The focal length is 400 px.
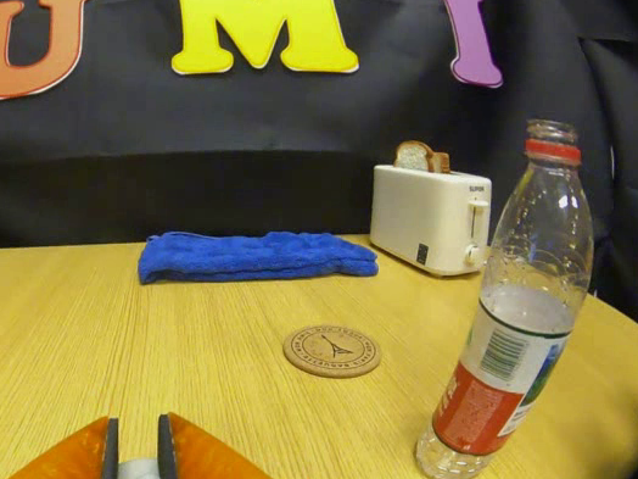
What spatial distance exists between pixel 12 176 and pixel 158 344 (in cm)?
53.5

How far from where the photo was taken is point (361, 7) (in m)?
0.635

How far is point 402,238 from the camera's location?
61.9 centimetres

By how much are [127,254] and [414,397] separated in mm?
510

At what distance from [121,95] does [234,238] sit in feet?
1.154

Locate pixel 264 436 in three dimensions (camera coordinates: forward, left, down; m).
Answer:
(0.218, 0.023, 0.139)

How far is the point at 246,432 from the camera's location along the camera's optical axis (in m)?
0.220

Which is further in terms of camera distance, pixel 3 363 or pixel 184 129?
pixel 184 129

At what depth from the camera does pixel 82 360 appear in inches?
10.45

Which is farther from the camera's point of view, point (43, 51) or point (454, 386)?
point (43, 51)

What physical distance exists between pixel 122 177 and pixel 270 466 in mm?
590

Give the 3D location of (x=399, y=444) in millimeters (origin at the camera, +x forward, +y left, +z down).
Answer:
(224, -69, 143)

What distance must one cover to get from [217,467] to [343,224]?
2.161 feet

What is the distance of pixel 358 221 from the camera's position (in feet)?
2.459

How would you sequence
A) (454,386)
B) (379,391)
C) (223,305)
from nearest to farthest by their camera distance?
1. (454,386)
2. (379,391)
3. (223,305)

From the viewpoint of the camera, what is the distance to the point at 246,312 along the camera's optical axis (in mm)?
408

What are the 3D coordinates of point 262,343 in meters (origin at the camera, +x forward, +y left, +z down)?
(0.344, 0.048, 0.107)

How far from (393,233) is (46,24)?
0.784 meters

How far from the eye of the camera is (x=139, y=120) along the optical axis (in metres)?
0.595

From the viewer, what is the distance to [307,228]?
2.382ft

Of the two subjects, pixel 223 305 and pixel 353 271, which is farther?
pixel 353 271

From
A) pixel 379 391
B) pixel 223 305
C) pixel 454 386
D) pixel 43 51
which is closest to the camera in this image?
pixel 454 386

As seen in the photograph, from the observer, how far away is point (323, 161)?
0.683m
